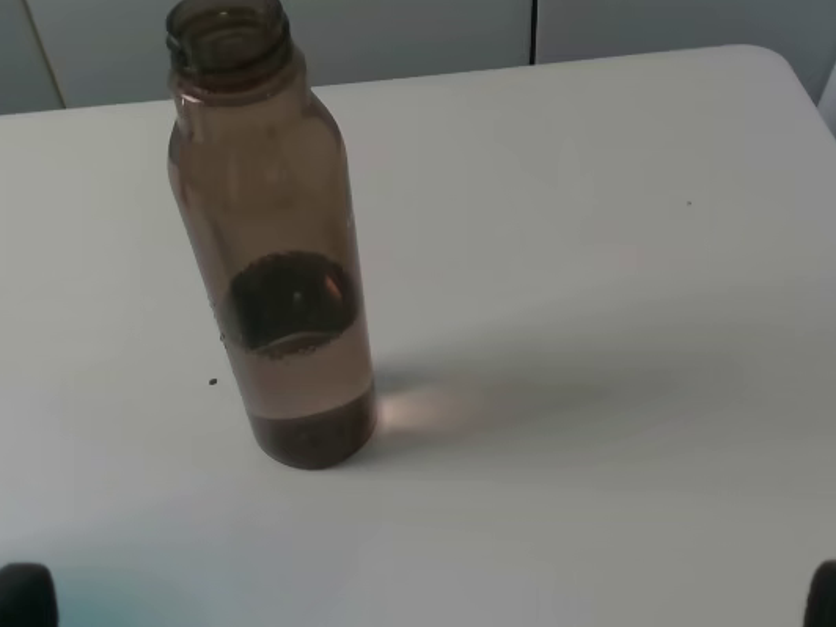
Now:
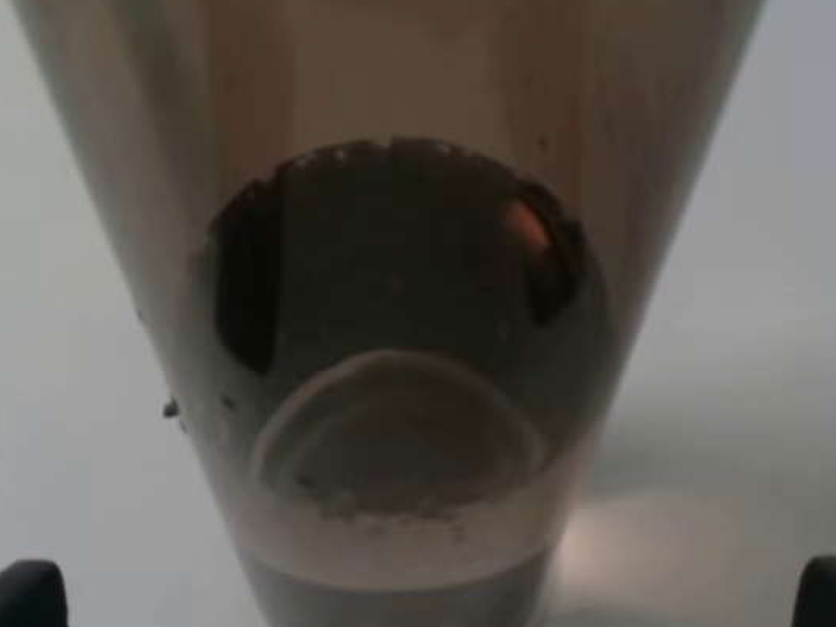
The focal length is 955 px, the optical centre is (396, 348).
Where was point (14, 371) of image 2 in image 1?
[96, 364]
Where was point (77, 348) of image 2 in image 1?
[122, 351]
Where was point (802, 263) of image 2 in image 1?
[453, 271]
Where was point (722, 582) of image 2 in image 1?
[410, 399]
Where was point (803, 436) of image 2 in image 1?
[448, 341]
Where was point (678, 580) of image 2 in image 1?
[392, 401]
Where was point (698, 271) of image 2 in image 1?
[405, 280]
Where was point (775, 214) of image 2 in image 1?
[442, 251]
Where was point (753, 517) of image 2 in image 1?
[424, 374]
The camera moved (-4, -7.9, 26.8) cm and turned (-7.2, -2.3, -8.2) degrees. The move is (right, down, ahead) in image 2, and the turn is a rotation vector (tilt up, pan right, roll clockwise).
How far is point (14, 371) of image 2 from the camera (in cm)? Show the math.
Same point in image 1: (96, 364)
Lens distortion: small
Corrected for the turn = (96, 364) rotated by (7.2, 2.3, 8.2) degrees = (145, 204)
Parallax in y = 204 - 371 = -167 px
Pixels from centre = 204 - 348 = -144 px
Depth = (focal length * move down - pixels from centre * move ahead) / parallax = (955 * (-7.9) - (-144) * 26.8) / (-167) = (-7544.5 - (-3859.2)) / (-167) = -3685.3 / (-167) = 22.1 cm
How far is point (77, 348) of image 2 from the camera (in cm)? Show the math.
Same point in image 1: (122, 351)
Lens distortion: small
Corrected for the turn = (122, 351) rotated by (7.2, 2.3, 8.2) degrees = (171, 195)
Parallax in y = 195 - 348 = -153 px
Pixels from centre = 195 - 348 = -153 px
Depth = (focal length * move down - pixels from centre * move ahead) / parallax = (955 * (-7.9) - (-153) * 26.8) / (-153) = (-7544.5 - (-4100.4)) / (-153) = -3444.1 / (-153) = 22.5 cm
